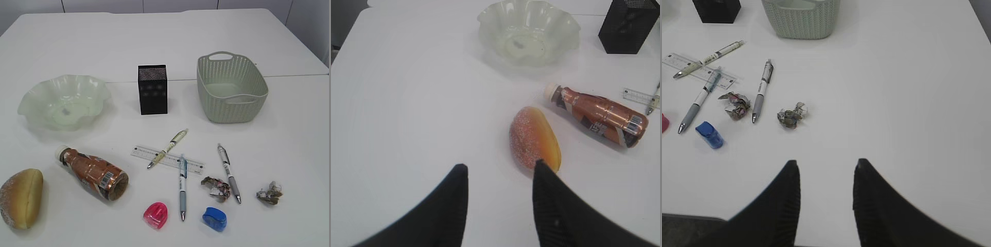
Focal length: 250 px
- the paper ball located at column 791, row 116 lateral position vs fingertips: left 47 mm
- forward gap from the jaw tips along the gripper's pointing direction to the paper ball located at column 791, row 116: 255 mm
